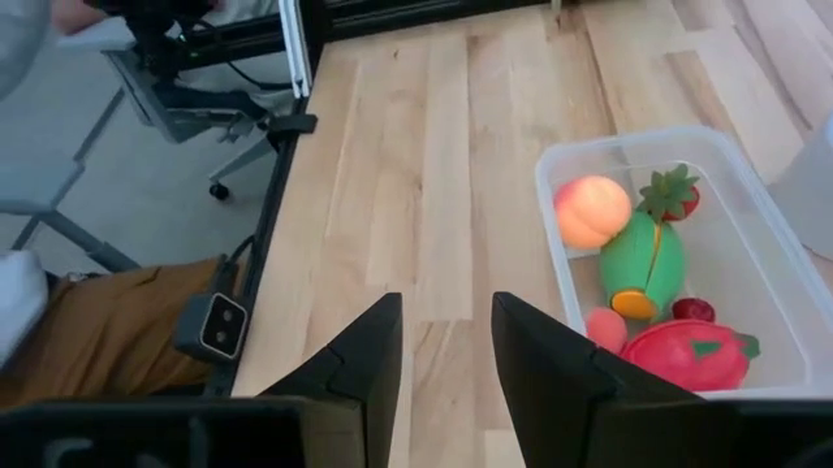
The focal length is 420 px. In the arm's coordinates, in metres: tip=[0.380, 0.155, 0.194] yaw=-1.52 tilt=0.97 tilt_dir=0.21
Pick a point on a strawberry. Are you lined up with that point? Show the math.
Strawberry: at (670, 193)
Going straight down, the gripper lands at: (503, 436)
Error right in the image: about 0.130 m
Error up in the image: about 0.138 m
Image right, in the arm's axes = (cos(yaw), sin(yaw)) = (cos(-1.52), sin(-1.52)) = (0.051, -0.999)
Image up, in the arm's axes = (-sin(yaw), cos(yaw)) = (0.999, 0.051)
Move = error right * image right + error up * image up = 0.130 * (0.051, -0.999) + 0.138 * (0.999, 0.051) = (0.144, -0.123) m
New position = tip + move = (0.380, 0.155) + (0.144, -0.123) = (0.524, 0.032) m
Distance to move = sqrt(0.144^2 + (-0.123)^2) = 0.189 m
Lined up (within 0.02 m)? 0.189 >= 0.02, so no
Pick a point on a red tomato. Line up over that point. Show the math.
Red tomato: at (683, 358)
Going straight down, the gripper lands at: (503, 436)
Error right in the image: about 0.107 m
Error up in the image: about 0.029 m
Image right, in the arm's axes = (cos(yaw), sin(yaw)) = (cos(-1.52), sin(-1.52)) = (0.051, -0.999)
Image up, in the arm's axes = (-sin(yaw), cos(yaw)) = (0.999, 0.051)
Move = error right * image right + error up * image up = 0.107 * (0.051, -0.999) + 0.029 * (0.999, 0.051) = (0.034, -0.105) m
New position = tip + move = (0.380, 0.155) + (0.034, -0.105) = (0.414, 0.050) m
Distance to move = sqrt(0.034^2 + (-0.105)^2) = 0.110 m
Already lined up (within 0.02 m)? 0.110 >= 0.02, so no
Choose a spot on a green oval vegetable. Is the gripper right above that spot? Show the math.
Green oval vegetable: at (642, 267)
Going straight down, the gripper lands at: (503, 436)
Error right in the image: about 0.100 m
Error up in the image: about 0.087 m
Image right, in the arm's axes = (cos(yaw), sin(yaw)) = (cos(-1.52), sin(-1.52)) = (0.051, -0.999)
Image up, in the arm's axes = (-sin(yaw), cos(yaw)) = (0.999, 0.051)
Move = error right * image right + error up * image up = 0.100 * (0.051, -0.999) + 0.087 * (0.999, 0.051) = (0.092, -0.095) m
New position = tip + move = (0.380, 0.155) + (0.092, -0.095) = (0.472, 0.060) m
Distance to move = sqrt(0.092^2 + (-0.095)^2) = 0.132 m
Lined up (within 0.02 m)? 0.132 >= 0.02, so no
